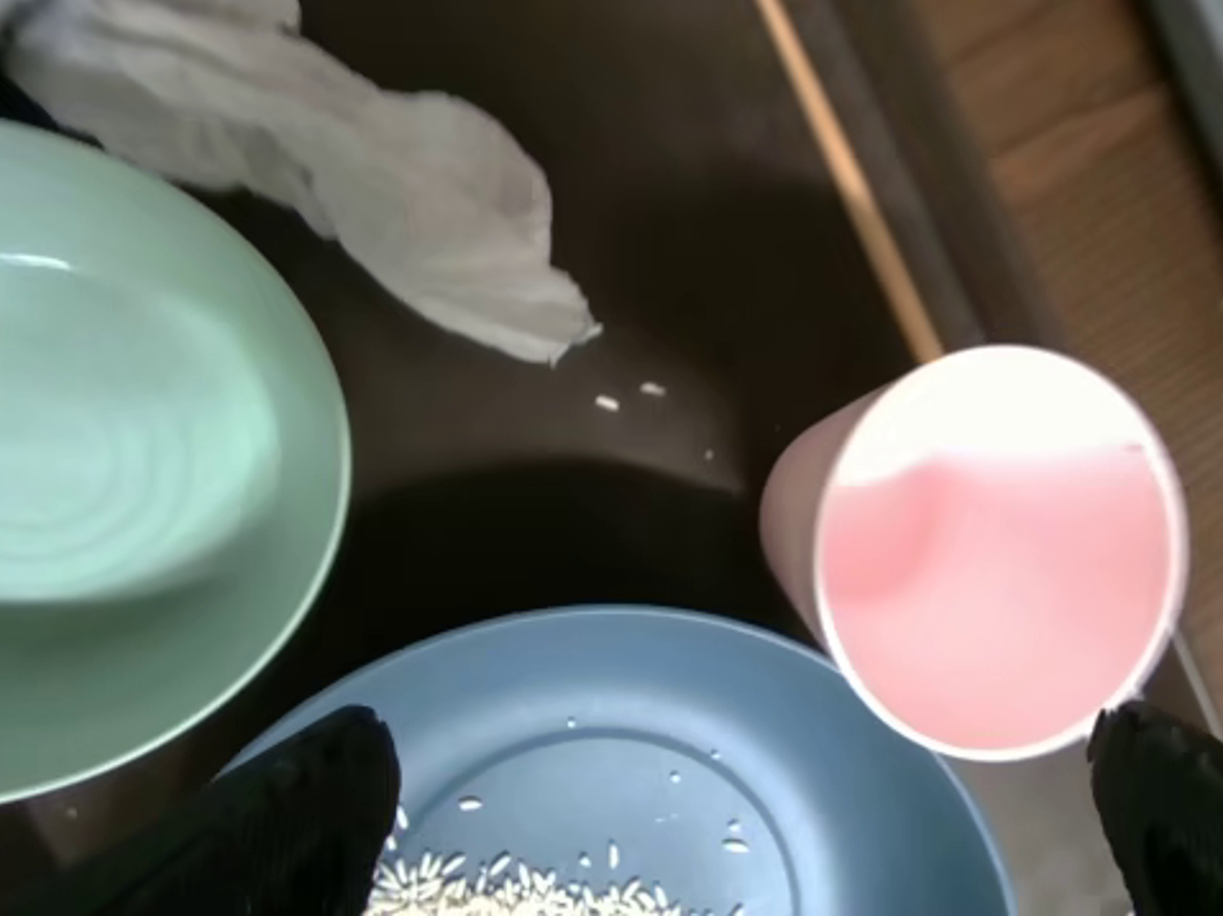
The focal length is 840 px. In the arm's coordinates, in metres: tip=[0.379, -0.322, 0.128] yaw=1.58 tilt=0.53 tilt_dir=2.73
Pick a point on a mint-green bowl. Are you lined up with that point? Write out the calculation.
Mint-green bowl: pixel (90, 456)
Where the gripper would land: (642, 624)
Error right in the image ≈ -0.122 m
Error up in the image ≈ 0.035 m
Image right, in the arm's axes = (cos(yaw), sin(yaw)) = (cos(1.58), sin(1.58)) = (-0.009, 1.000)
Image up, in the arm's axes = (-sin(yaw), cos(yaw)) = (-1.000, -0.009)
Move = error right × image right + error up × image up = -0.122 × (-0.009, 1.000) + 0.035 × (-1.000, -0.009) = (-0.034, -0.122) m
Goal = tip + move = (0.379, -0.322) + (-0.034, -0.122) = (0.345, -0.444) m
Distance to move = √((-0.034)² + (-0.122)²) = 0.127 m
Lined up (within 0.02 m)? 0.127 ≥ 0.02, so no
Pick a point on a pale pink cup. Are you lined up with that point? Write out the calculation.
Pale pink cup: pixel (1001, 548)
Where the gripper would land: (642, 624)
Error right in the image ≈ 0.088 m
Error up in the image ≈ 0.015 m
Image right, in the arm's axes = (cos(yaw), sin(yaw)) = (cos(1.58), sin(1.58)) = (-0.009, 1.000)
Image up, in the arm's axes = (-sin(yaw), cos(yaw)) = (-1.000, -0.009)
Move = error right × image right + error up × image up = 0.088 × (-0.009, 1.000) + 0.015 × (-1.000, -0.009) = (-0.016, 0.088) m
Goal = tip + move = (0.379, -0.322) + (-0.016, 0.088) = (0.363, -0.234) m
Distance to move = √((-0.016)² + 0.088²) = 0.089 m
Lined up (within 0.02 m)? 0.089 ≥ 0.02, so no
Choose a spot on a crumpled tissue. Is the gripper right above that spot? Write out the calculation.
Crumpled tissue: pixel (351, 149)
Where the gripper would land: (642, 624)
Error right in the image ≈ -0.068 m
Error up in the image ≈ 0.109 m
Image right, in the arm's axes = (cos(yaw), sin(yaw)) = (cos(1.58), sin(1.58)) = (-0.009, 1.000)
Image up, in the arm's axes = (-sin(yaw), cos(yaw)) = (-1.000, -0.009)
Move = error right × image right + error up × image up = -0.068 × (-0.009, 1.000) + 0.109 × (-1.000, -0.009) = (-0.108, -0.069) m
Goal = tip + move = (0.379, -0.322) + (-0.108, -0.069) = (0.271, -0.391) m
Distance to move = √((-0.108)² + (-0.069)²) = 0.128 m
Lined up (within 0.02 m)? 0.128 ≥ 0.02, so no
